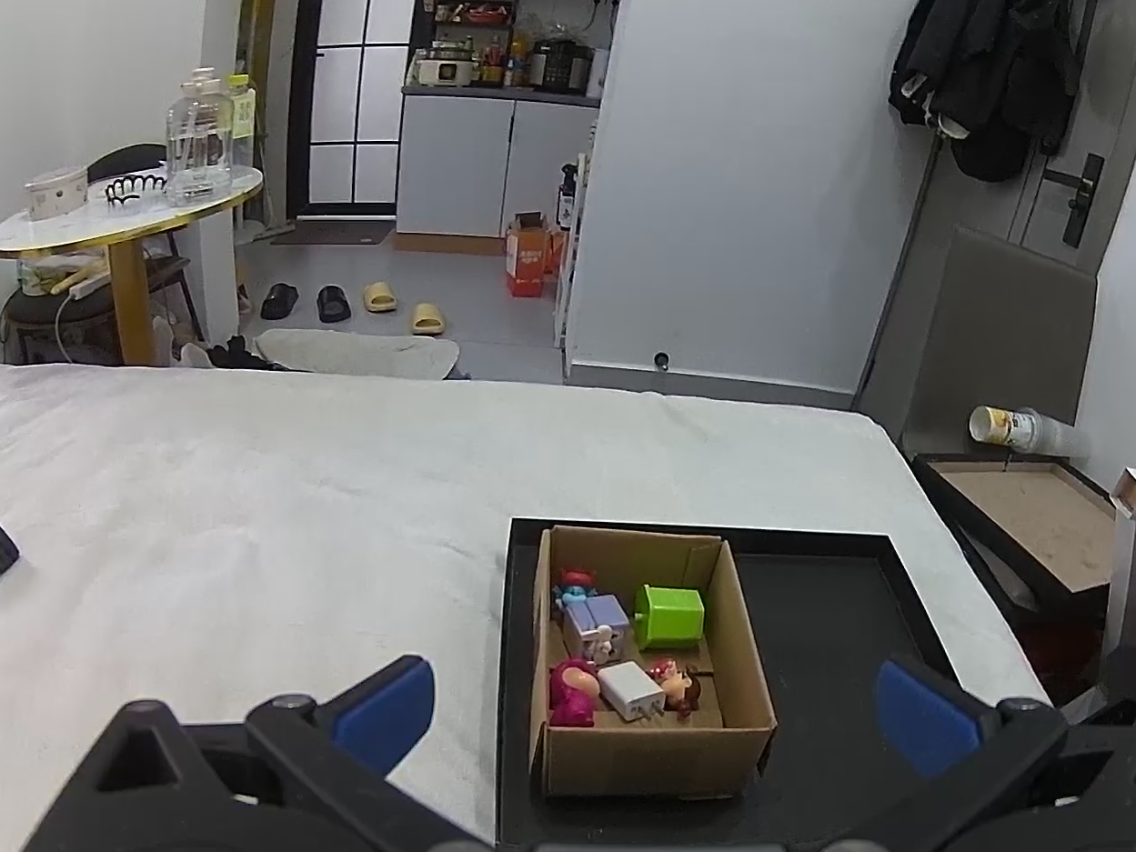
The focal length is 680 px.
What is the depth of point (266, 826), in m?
0.056
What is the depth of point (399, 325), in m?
2.222
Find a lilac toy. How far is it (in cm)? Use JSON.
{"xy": [597, 621], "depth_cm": 55.6}
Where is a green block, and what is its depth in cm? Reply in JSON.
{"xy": [669, 616], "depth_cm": 57.3}
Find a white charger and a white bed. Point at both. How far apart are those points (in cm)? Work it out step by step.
White charger: at (631, 691), depth ≈ 52.7 cm
White bed: at (258, 512), depth ≈ 66.6 cm
Offset in the image plane ≈ 44.9 cm
Depth offset = 66.6 − 52.7 = 13.9 cm
Straight-line distance = √(offset in the image plane² + depth offset²) = √(44.9² + 13.9²) = 47.0 cm
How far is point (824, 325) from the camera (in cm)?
206.8
